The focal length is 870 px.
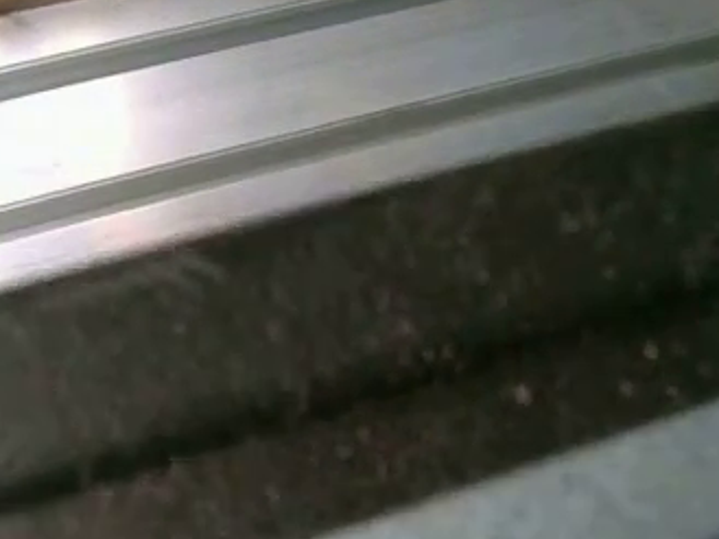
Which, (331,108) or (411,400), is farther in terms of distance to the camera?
(331,108)

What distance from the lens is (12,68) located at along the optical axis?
233 millimetres

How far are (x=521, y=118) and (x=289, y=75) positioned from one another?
65 mm

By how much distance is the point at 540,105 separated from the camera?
0.249m

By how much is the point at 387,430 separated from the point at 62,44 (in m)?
0.228

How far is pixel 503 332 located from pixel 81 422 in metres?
0.017

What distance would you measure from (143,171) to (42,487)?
20.3 centimetres

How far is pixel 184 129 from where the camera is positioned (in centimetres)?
23.2

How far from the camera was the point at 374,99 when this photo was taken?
9.57 inches

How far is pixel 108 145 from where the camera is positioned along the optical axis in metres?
0.228

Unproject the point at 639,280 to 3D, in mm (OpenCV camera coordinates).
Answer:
(12, 1, 37)

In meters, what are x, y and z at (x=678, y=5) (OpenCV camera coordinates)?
(0.094, -0.077, 0.269)

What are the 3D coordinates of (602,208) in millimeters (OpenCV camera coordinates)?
(10, -3, 38)

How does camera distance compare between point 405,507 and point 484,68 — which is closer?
point 405,507

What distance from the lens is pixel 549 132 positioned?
24.7 centimetres

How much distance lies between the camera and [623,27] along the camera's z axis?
0.263 meters

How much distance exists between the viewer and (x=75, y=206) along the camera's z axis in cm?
22.1

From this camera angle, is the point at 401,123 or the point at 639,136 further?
the point at 401,123

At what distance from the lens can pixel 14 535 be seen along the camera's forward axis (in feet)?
0.101

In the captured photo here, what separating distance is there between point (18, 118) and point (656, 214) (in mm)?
218
